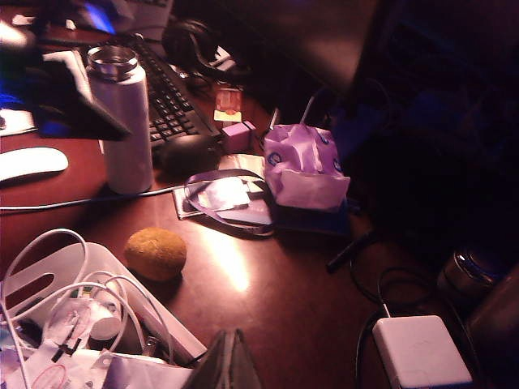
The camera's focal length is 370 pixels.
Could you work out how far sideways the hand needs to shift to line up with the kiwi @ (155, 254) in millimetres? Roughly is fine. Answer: Left by 119mm.
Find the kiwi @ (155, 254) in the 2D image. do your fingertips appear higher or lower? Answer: Lower.
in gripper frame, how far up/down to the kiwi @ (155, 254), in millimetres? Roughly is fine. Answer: Down by 195mm.
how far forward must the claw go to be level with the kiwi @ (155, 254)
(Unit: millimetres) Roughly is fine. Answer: 255mm.
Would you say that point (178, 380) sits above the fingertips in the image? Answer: No.
